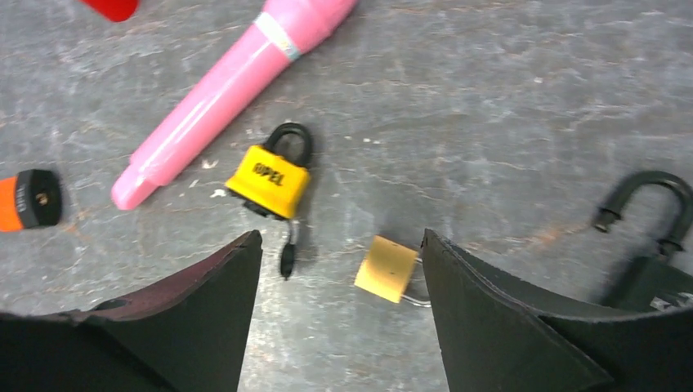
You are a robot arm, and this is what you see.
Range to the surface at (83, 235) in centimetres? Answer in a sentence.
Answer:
The camera sees the surface at (83, 235) at a depth of 28.4 cm.
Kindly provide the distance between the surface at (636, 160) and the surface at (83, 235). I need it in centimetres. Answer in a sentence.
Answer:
distance from the surface at (636, 160) to the surface at (83, 235) is roughly 40.6 cm
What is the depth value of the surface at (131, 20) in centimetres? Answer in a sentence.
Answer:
The camera sees the surface at (131, 20) at a depth of 29.2 cm.
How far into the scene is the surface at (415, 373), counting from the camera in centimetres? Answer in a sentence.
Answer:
From where the picture was taken, the surface at (415, 373) is about 23.4 cm away.
